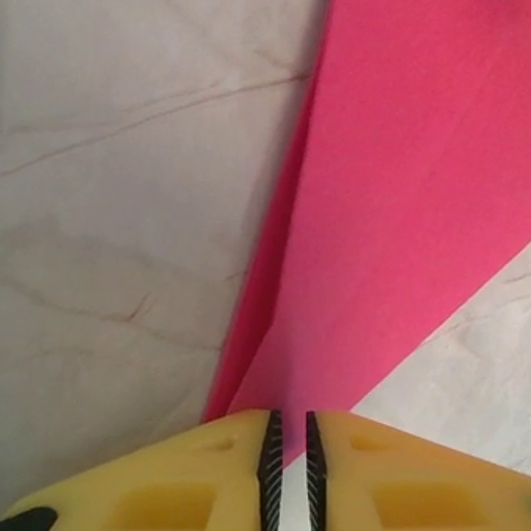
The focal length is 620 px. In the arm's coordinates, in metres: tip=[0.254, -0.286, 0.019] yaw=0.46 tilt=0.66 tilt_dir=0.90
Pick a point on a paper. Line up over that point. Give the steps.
Paper: at (453, 142)
Going straight down, the gripper lands at: (275, 428)
Gap right in the picture: about 0.036 m
Gap up in the picture: about 0.043 m
Picture right, in the arm's axes = (cos(yaw), sin(yaw)) = (cos(0.46), sin(0.46)) = (0.896, 0.444)
Picture up, in the arm's axes = (-sin(yaw), cos(yaw)) = (-0.444, 0.896)
Move = gap right * picture right + gap up * picture up = 0.036 * (0.896, 0.444) + 0.043 * (-0.444, 0.896) = (0.013, 0.055) m
Target = tip + move = (0.254, -0.286) + (0.013, 0.055) = (0.267, -0.231) m
Length of the move = sqrt(0.013^2 + 0.055^2) = 0.057 m
Lined up already (within 0.02 m)? 0.057 >= 0.02, so no
